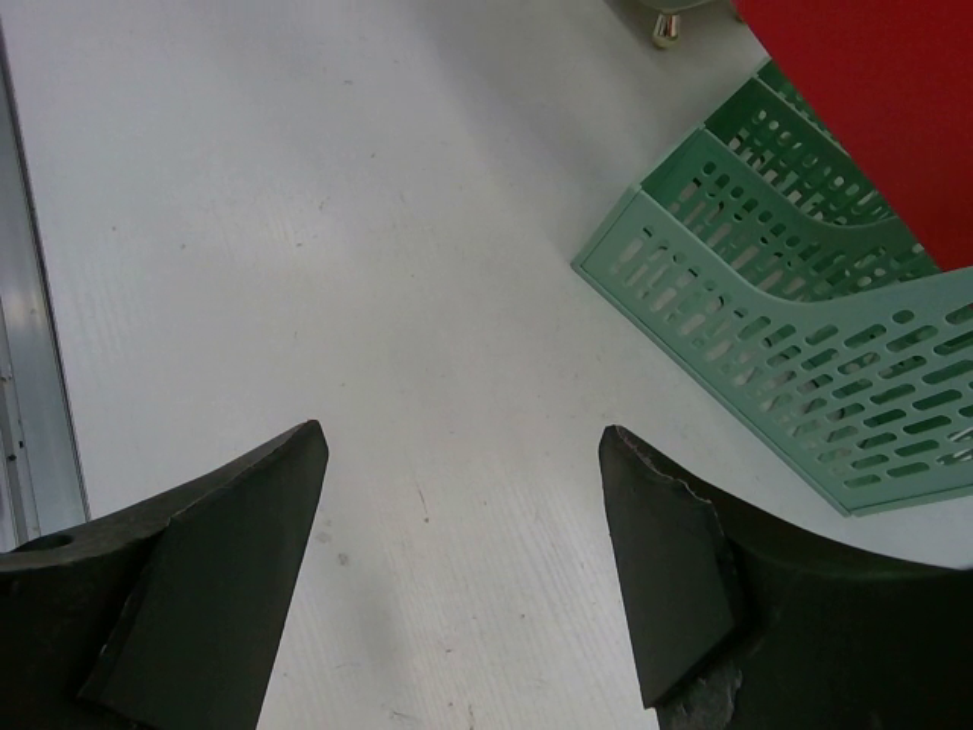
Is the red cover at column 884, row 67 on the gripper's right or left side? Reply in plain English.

Relative to the gripper, the red cover at column 884, row 67 is on the right.

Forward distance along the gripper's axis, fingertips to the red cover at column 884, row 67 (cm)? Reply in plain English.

Along the tool axis, the red cover at column 884, row 67 sits beyond the tool tip by 20.0 cm.

